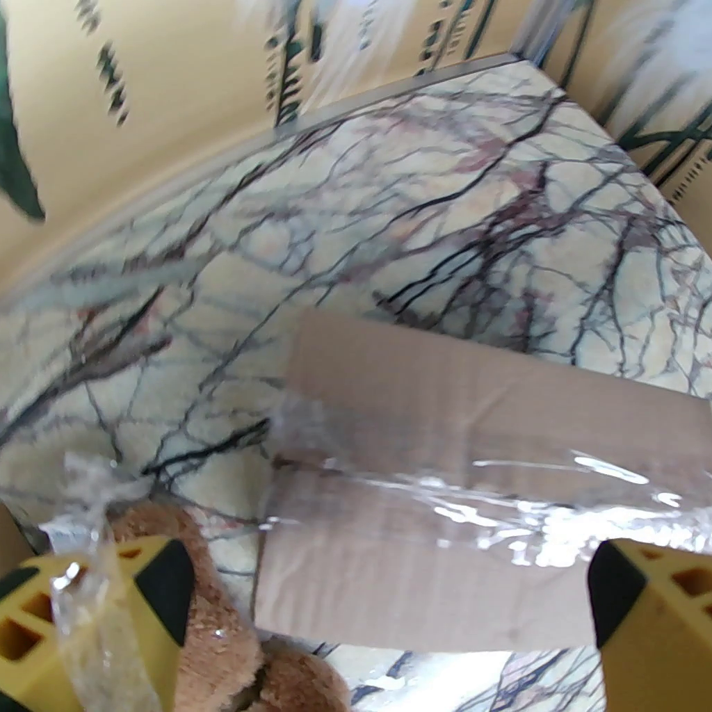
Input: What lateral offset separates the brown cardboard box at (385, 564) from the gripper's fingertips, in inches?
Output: Right 0.2 in.
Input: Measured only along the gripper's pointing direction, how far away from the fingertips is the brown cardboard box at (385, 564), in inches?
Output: 1.6 in.
